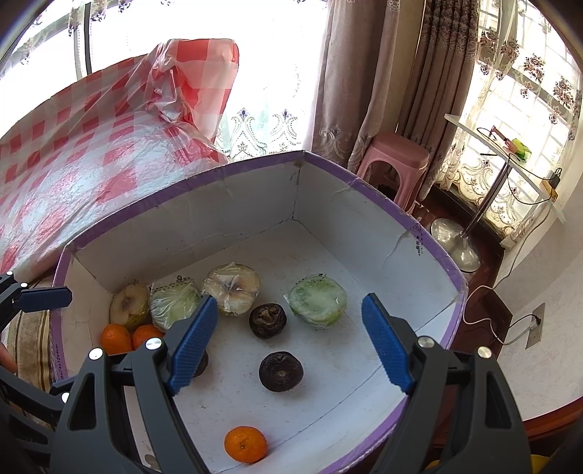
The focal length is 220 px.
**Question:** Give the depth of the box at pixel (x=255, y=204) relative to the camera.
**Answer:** roughly 28.0 cm

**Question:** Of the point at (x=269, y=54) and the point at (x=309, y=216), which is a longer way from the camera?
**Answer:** the point at (x=269, y=54)

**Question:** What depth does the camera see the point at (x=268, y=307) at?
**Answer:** roughly 22.6 cm

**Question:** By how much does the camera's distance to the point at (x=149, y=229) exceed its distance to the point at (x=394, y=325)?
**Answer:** roughly 12.3 cm

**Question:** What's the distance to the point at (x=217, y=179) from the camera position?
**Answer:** roughly 22.7 cm

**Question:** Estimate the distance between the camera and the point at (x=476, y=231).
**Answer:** roughly 114.6 cm

